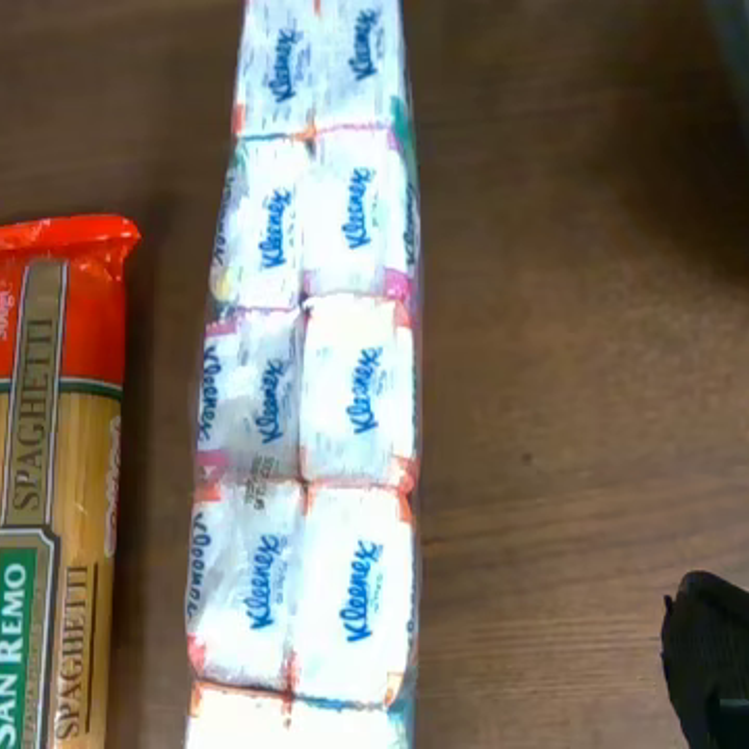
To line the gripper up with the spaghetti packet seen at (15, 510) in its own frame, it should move 0.109m to the left and 0.069m down.
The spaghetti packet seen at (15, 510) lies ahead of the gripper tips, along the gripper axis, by 0.113m.
